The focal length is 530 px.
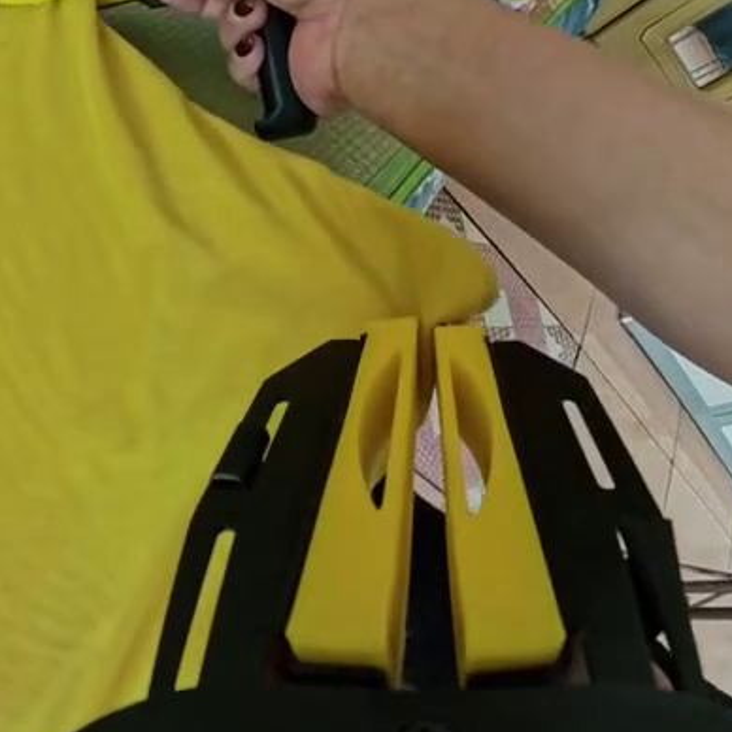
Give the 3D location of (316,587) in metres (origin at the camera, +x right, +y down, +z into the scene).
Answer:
(-0.008, 0.031, 0.072)

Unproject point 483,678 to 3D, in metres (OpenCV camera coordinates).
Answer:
(0.014, 0.041, 0.061)

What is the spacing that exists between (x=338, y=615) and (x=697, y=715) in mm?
47

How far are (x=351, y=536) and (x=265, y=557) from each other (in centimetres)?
1.3

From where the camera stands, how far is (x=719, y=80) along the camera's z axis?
1.070 meters

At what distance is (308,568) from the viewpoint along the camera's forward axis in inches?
2.91

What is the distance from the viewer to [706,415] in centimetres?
201.0

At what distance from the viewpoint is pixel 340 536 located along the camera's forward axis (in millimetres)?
78

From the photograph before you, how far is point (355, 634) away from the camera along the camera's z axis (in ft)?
0.215

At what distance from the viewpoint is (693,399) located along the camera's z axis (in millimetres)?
1977

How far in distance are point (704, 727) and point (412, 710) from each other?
0.033m

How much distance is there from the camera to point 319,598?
70 mm

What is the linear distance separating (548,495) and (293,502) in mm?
41

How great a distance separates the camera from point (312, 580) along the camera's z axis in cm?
7.2

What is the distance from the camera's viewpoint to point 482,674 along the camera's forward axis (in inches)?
2.42

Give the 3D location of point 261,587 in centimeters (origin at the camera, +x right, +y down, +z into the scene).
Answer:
(-1.5, 3.1, 7.2)
